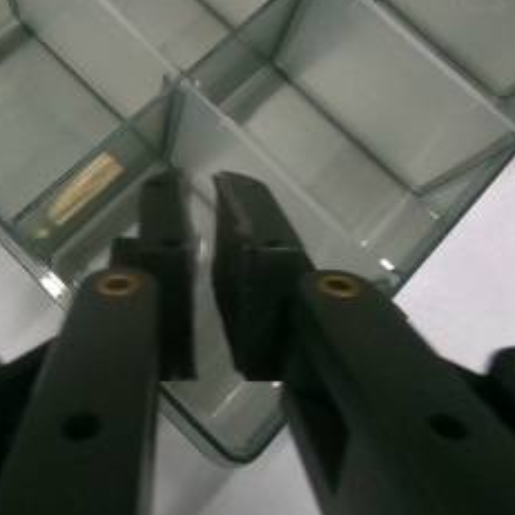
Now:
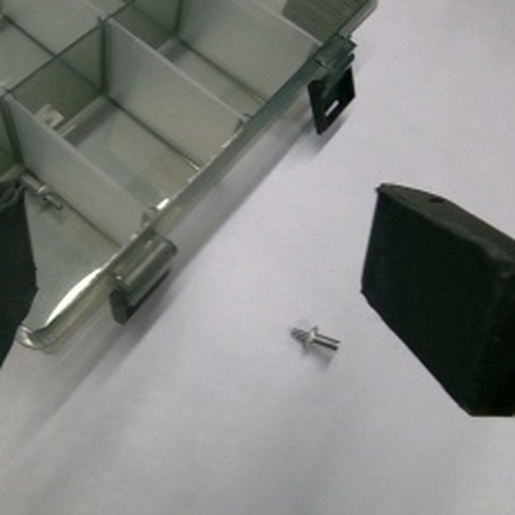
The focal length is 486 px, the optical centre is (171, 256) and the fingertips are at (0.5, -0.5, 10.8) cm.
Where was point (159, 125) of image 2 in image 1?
[341, 110]
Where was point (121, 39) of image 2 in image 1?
out of view
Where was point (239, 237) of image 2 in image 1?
[440, 273]
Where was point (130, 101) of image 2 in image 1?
[307, 73]
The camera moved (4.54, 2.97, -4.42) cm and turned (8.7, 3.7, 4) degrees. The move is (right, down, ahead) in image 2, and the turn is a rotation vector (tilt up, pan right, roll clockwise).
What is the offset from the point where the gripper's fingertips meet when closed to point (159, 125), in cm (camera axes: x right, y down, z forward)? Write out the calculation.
In image 1: (341, 110)
Lens distortion: small
Without the rotation = (341, 110) rotated by (-8.7, -3.7, -4) degrees = (294, 180)
Disparity in x = 294 − 159 = 135 px
Pixels from centre = 294 − 171 = 123 px
Depth = (focal length × move right − pixels from centre × move ahead) ÷ disparity = (486 × 4.54 − 123 × (-4.42)) ÷ 135 = (2206.44 − (-543.66)) ÷ 135 = 2750.1 ÷ 135 = 20.4 cm
Right of the camera = (x − centre x) × depth ÷ focal length = (159 − 171) × 20.4 ÷ 486 = -0.5 cm
Down from the camera = (y − centre y) × depth ÷ focal length = (125 − 256) × 20.4 ÷ 486 = -5.5 cm
Offset = (right, down, depth) − fingertips = (-0.5, -5.5, 20.4) − (0.5, -0.5, 10.8) = (-1.0, -5.0, 9.6) cm
If I closed now, would that point be between the fingertips? no
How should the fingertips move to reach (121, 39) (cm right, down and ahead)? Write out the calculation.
In image 1: out of view, so can't triangulate
Depth by eye ≈ 17.2 cm
Right of the camera = (x − centre x) × depth ÷ focal length = (121 − 171) × 17.2 ÷ 486 = -1.8 cm
Down from the camera = (y − centre y) × depth ÷ focal length = (39 − 256) × 17.2 ÷ 486 = -7.7 cm
Offset = (right, down, depth) − fingertips = (-1.8, -7.7, 17.2) − (0.5, -0.5, 10.8) = (-2.3, -7.2, 6.4) cm
If I closed now, would that point be between the fingertips? no
